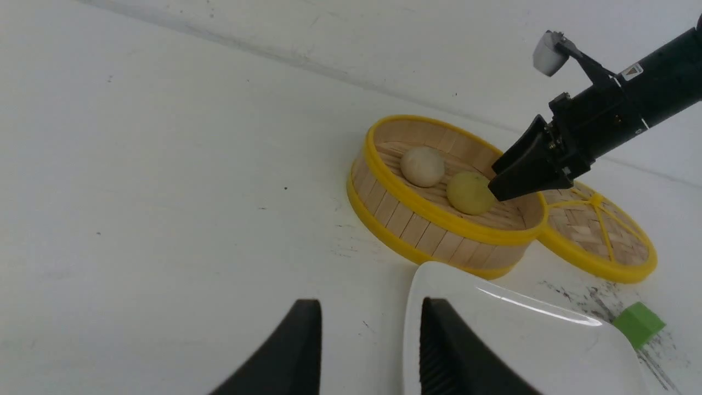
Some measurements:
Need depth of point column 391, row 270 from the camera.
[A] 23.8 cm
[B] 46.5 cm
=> [B]
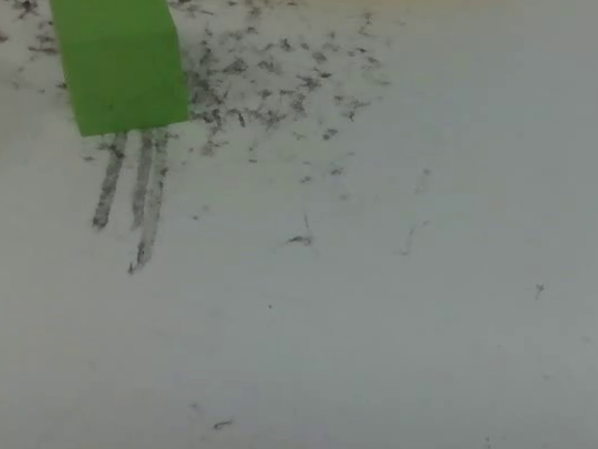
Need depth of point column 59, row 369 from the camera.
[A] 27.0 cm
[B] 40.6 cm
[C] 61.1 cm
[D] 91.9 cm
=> [A]
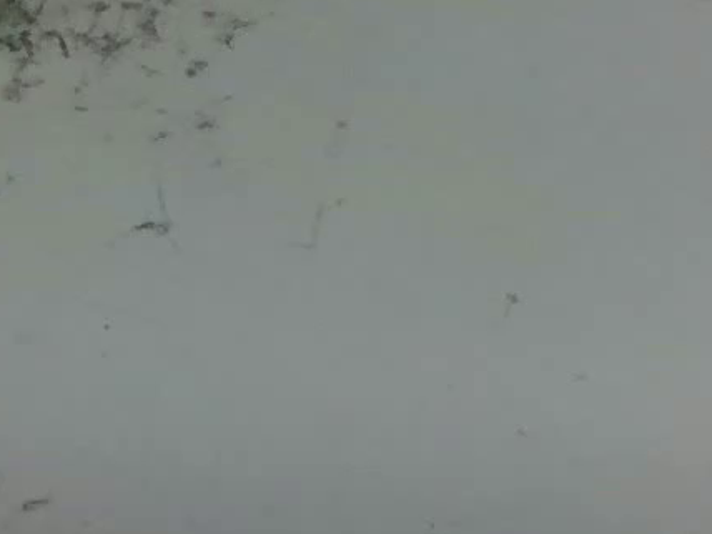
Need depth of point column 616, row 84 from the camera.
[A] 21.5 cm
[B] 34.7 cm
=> [B]
